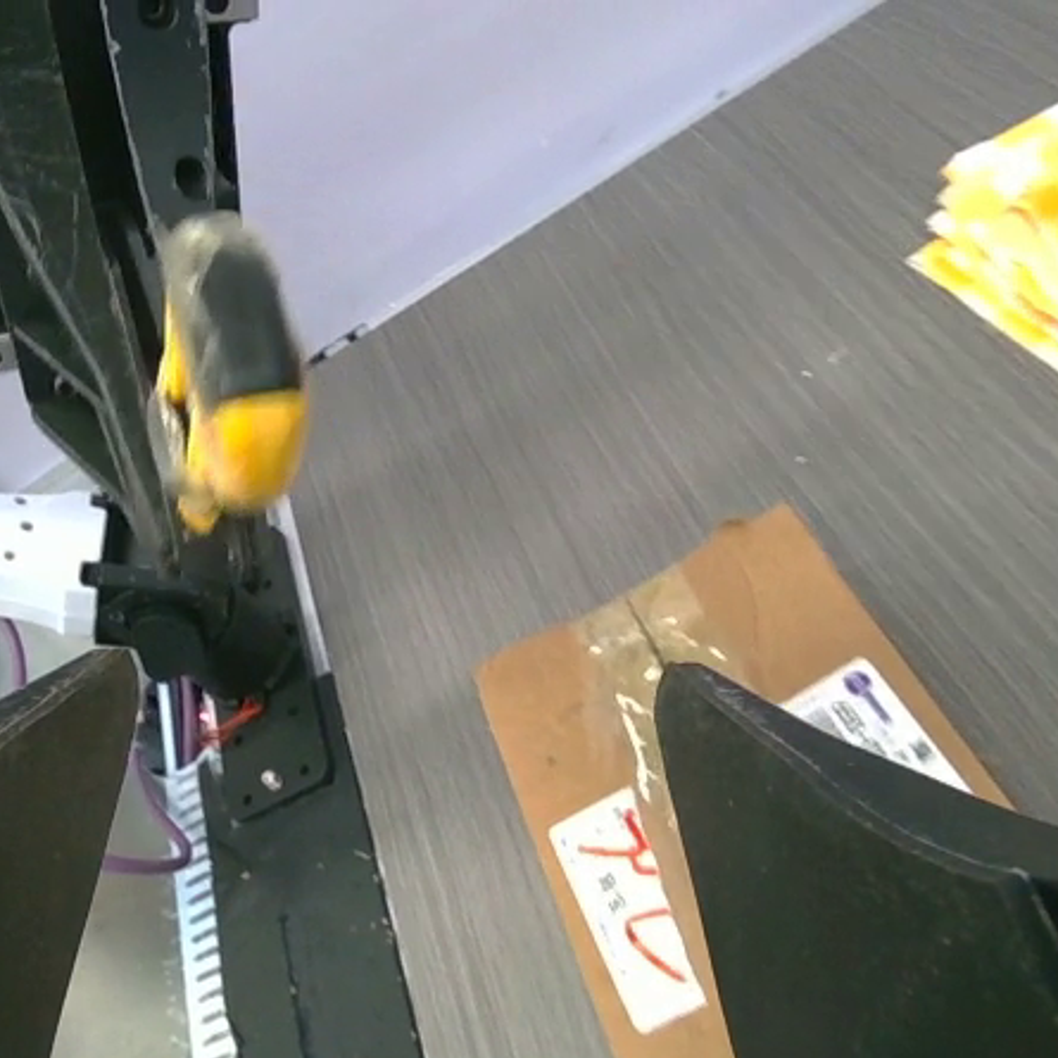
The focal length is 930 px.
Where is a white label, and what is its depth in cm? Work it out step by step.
Location: (607, 857)
Endpoints: (588, 810), (679, 1017)
Size in the image = √((679 - 588)² + (1017 - 810)²) = 226 px
Real size ≈ 7.4 cm
Distance from the camera = focal length · real size / size in the image = 930 · 7.4 / 226 = 30.5 cm
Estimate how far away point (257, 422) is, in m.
0.092
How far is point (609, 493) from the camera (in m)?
0.526
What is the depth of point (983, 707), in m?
0.382
